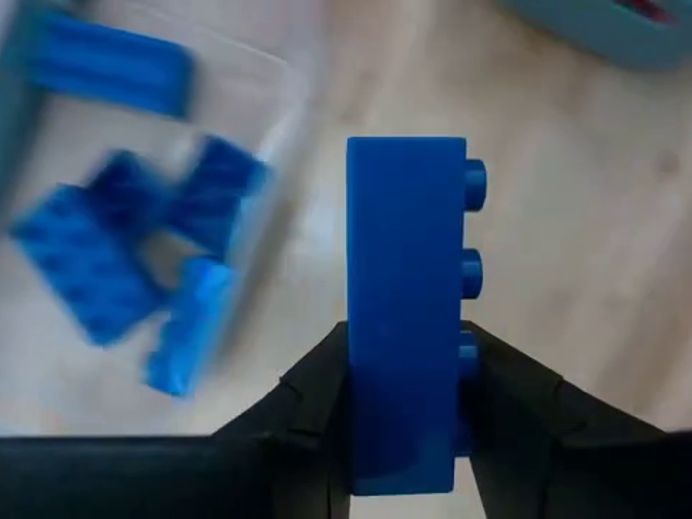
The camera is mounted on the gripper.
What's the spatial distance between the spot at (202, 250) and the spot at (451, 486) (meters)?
roughly 0.168 m
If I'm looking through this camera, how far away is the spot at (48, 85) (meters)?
roughly 0.217 m
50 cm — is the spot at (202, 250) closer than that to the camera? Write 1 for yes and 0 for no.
1
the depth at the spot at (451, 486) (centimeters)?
roughly 8.4 cm
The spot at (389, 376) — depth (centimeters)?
roughly 8.1 cm
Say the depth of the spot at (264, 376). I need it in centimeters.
roughly 24.5 cm
